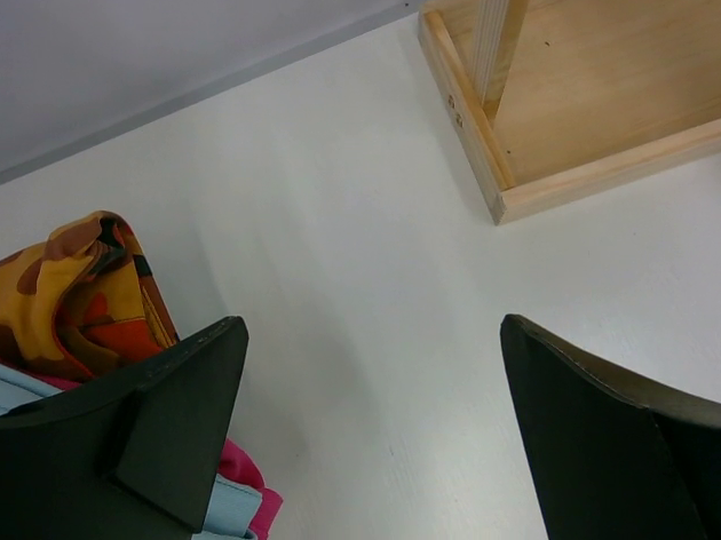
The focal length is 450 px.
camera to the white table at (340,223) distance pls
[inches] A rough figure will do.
~18in
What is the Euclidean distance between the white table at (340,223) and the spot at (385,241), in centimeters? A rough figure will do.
~5cm
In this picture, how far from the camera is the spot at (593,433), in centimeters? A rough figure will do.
~9cm
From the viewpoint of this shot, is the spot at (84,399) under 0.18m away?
Yes
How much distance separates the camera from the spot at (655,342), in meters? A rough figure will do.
~0.39m
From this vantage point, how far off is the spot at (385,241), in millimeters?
~448mm
